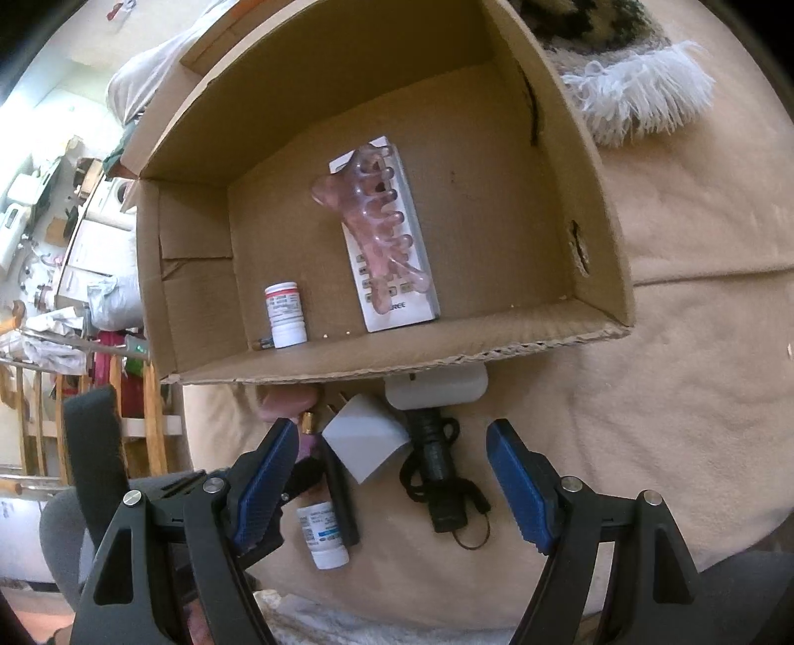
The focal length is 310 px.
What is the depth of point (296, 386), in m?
0.217
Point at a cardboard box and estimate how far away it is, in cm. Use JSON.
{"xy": [446, 357], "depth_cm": 9.6}
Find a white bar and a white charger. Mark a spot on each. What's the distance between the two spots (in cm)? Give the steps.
White bar: pixel (437, 390), depth ≈ 15.6 cm
White charger: pixel (364, 441), depth ≈ 17.0 cm
Offset in the image plane ≈ 5.1 cm
Depth offset = 17.0 − 15.6 = 1.4 cm
Total distance = √(offset in the image plane² + depth offset²) = √(5.1² + 1.4²) = 5.3 cm
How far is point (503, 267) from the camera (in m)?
0.163
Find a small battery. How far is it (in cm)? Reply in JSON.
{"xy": [262, 342], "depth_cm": 25.2}
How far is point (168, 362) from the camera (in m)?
0.194
